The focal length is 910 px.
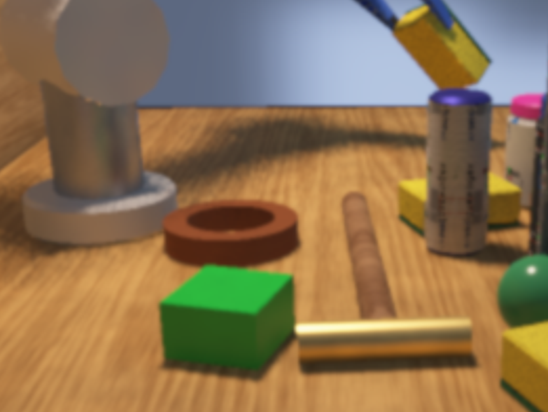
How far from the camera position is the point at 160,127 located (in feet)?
4.230

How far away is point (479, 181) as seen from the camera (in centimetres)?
73.6

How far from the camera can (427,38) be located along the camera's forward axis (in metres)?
1.059

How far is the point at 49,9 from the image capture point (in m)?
0.771

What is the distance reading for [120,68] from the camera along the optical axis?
2.603 feet

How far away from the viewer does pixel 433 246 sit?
76.0 centimetres

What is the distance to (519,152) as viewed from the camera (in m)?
0.860

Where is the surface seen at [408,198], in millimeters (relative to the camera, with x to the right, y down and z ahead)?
(123, -7, 827)

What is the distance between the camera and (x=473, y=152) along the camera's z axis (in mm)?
726

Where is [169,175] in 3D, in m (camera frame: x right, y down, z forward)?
(-0.114, -0.033, 1.039)

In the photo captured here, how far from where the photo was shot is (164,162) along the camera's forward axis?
1.095 metres
